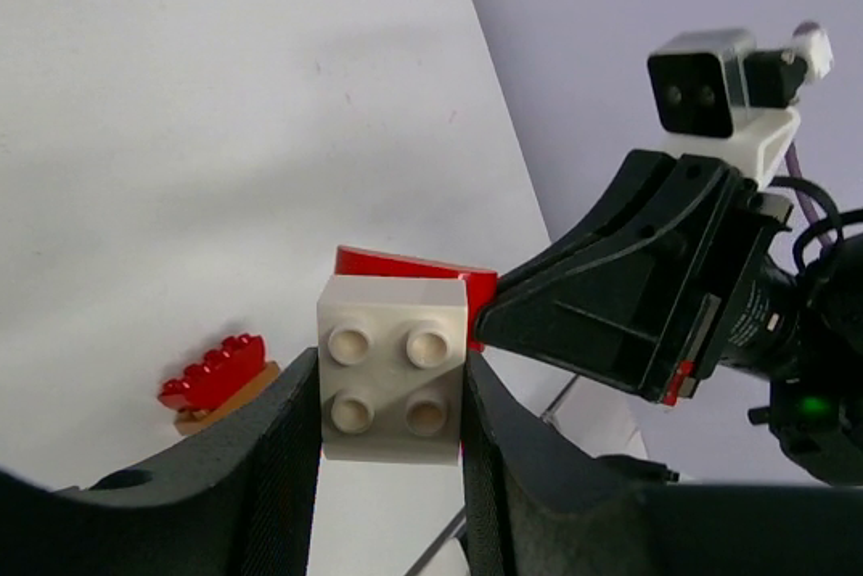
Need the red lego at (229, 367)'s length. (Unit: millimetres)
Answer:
66 mm
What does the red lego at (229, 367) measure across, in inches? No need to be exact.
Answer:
1 in
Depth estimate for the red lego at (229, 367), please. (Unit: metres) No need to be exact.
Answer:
0.37 m
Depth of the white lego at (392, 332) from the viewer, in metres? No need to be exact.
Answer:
0.14 m
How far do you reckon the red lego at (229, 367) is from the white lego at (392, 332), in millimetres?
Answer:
261 mm
